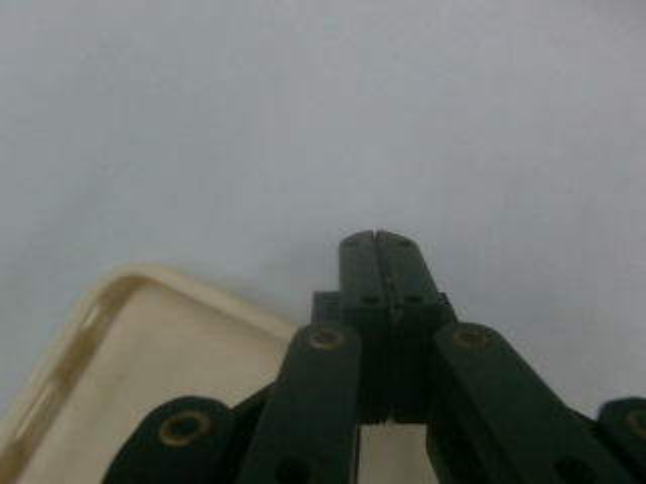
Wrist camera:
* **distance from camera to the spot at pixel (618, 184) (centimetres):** 12.8
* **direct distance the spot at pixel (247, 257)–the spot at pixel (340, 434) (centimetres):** 7.2
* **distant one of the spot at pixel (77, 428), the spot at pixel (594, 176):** spot at pixel (594, 176)
